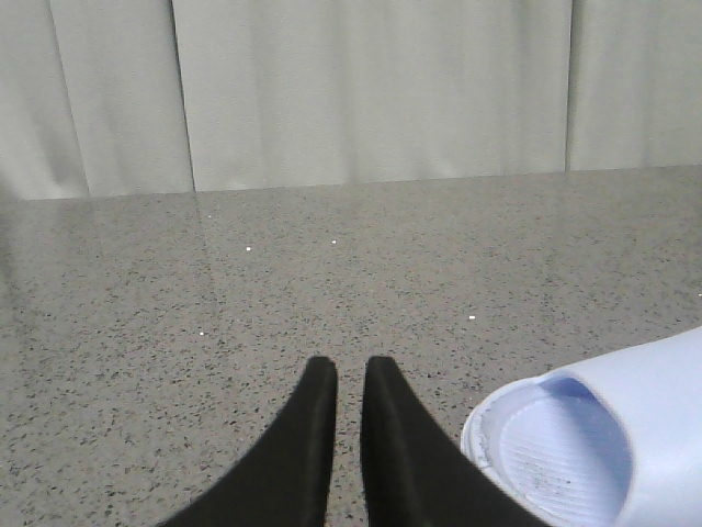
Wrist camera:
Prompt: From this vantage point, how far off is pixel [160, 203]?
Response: 22.9 inches

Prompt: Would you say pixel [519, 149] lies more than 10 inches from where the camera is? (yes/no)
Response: Yes

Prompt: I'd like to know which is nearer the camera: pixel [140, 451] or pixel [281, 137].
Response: Pixel [140, 451]

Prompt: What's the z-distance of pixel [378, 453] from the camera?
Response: 3.4 inches

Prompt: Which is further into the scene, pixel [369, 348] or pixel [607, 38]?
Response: Pixel [607, 38]

